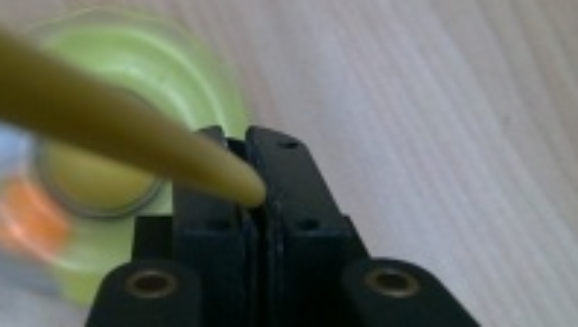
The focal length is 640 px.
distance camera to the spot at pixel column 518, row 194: 0.269 m
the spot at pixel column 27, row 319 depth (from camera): 0.219 m
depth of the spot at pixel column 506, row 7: 0.276 m
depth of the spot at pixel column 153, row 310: 0.066 m
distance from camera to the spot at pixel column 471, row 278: 0.260 m
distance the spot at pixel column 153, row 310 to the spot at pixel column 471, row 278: 0.213 m
